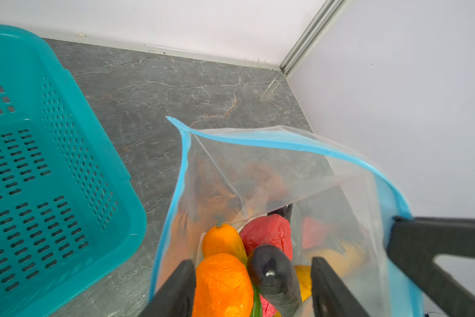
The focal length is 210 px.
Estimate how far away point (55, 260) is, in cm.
23.0
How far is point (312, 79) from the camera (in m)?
0.629
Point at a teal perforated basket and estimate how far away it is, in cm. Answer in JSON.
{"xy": [48, 213], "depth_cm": 24.3}
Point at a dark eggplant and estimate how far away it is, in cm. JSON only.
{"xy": [270, 268], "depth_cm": 18.5}
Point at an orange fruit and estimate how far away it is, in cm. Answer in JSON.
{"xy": [224, 292], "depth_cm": 16.1}
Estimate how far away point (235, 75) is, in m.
0.535
